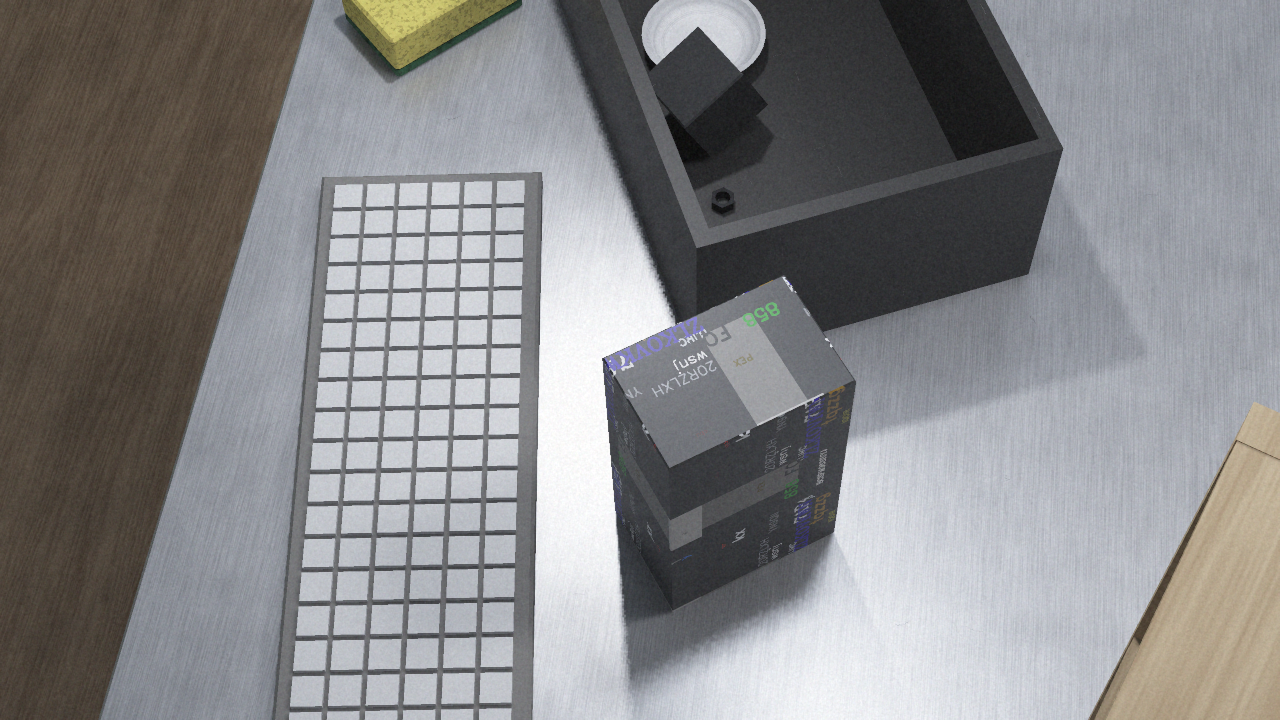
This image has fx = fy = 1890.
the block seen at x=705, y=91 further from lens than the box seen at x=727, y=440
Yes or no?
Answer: Yes.
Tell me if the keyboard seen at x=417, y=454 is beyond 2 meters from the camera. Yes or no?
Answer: No.
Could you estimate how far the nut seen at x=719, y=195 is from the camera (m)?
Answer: 1.11 meters.
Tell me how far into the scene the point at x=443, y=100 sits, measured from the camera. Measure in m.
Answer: 1.16 meters.
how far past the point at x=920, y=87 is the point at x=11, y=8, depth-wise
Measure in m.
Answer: 1.04 meters.
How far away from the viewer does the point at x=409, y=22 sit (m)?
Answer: 1.15 meters.
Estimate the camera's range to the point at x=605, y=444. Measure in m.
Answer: 1.04 meters.
